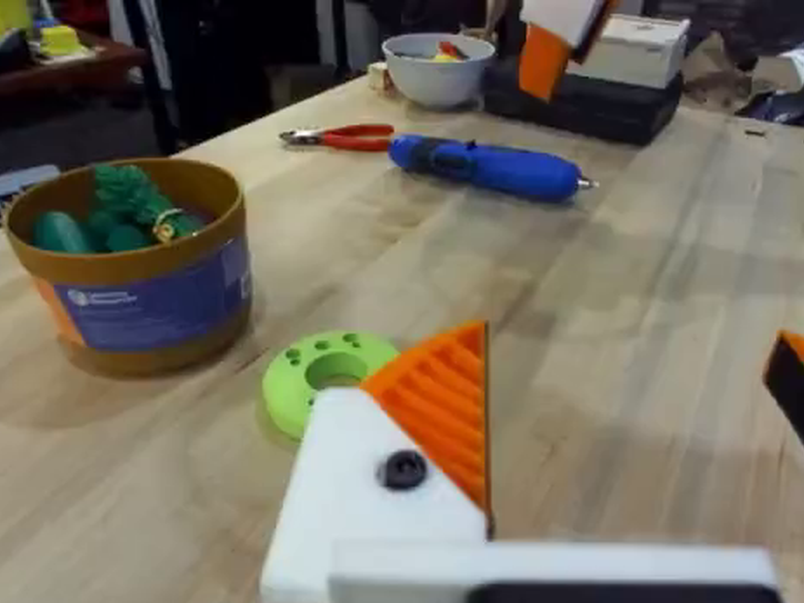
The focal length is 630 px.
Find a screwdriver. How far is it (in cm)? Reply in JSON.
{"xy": [485, 167], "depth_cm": 64.2}
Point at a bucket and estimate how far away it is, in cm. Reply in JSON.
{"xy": [139, 261], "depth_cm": 35.6}
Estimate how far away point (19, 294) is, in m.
0.48
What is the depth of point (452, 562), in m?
0.10
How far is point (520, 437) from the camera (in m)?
0.39
